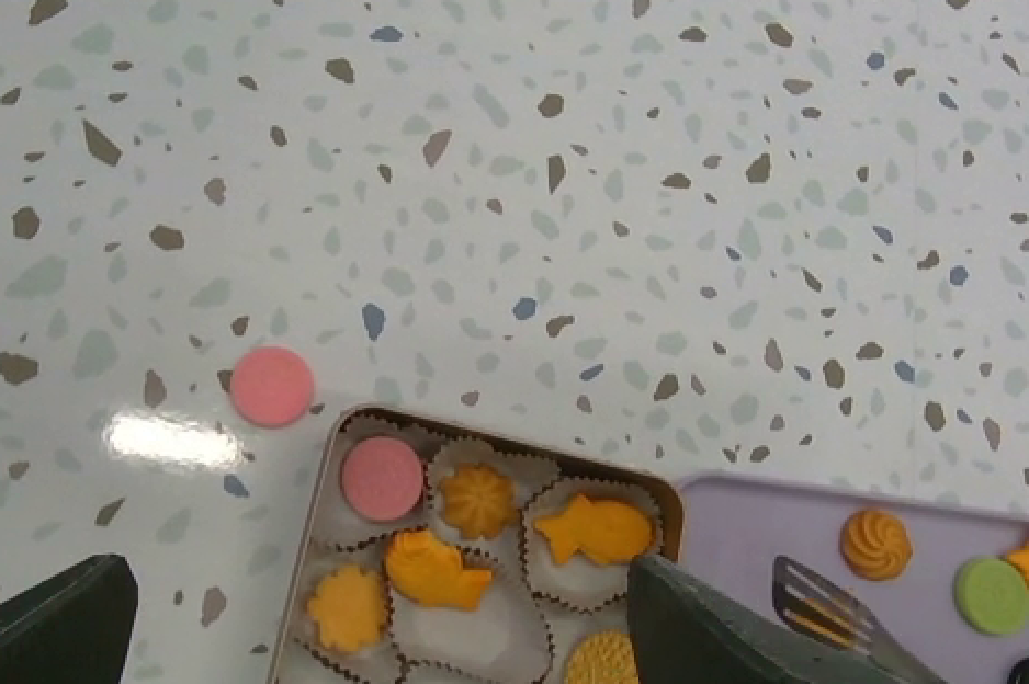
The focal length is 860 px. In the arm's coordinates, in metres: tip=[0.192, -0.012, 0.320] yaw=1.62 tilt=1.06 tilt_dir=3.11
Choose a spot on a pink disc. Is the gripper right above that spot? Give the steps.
Pink disc: pixel (382, 479)
Where the gripper would land: (323, 599)
Gap right in the image ≈ 0.029 m
Gap up in the image ≈ 0.061 m
Image right, in the arm's axes = (cos(yaw), sin(yaw)) = (cos(1.62), sin(1.62)) = (-0.049, 0.999)
Image up, in the arm's axes = (-sin(yaw), cos(yaw)) = (-0.999, -0.049)
Move = gap right * image right + gap up * image up = 0.029 * (-0.049, 0.999) + 0.061 * (-0.999, -0.049) = (-0.062, 0.026) m
Goal = tip + move = (0.192, -0.012) + (-0.062, 0.026) = (0.130, 0.014) m
Distance to move = sqrt((-0.062)^2 + 0.026^2) = 0.067 m
Lined up (within 0.02 m)? 0.067 >= 0.02, so no
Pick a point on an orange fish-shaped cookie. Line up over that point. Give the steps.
Orange fish-shaped cookie: pixel (608, 531)
Where the gripper would land: (323, 599)
Gap right in the image ≈ 0.150 m
Gap up in the image ≈ 0.036 m
Image right, in the arm's axes = (cos(yaw), sin(yaw)) = (cos(1.62), sin(1.62)) = (-0.049, 0.999)
Image up, in the arm's axes = (-sin(yaw), cos(yaw)) = (-0.999, -0.049)
Move = gap right * image right + gap up * image up = 0.150 * (-0.049, 0.999) + 0.036 * (-0.999, -0.049) = (-0.043, 0.148) m
Goal = tip + move = (0.192, -0.012) + (-0.043, 0.148) = (0.149, 0.136) m
Distance to move = sqrt((-0.043)^2 + 0.148^2) = 0.154 m
Lined up before the move (within 0.02 m)? 0.154 >= 0.02, so no
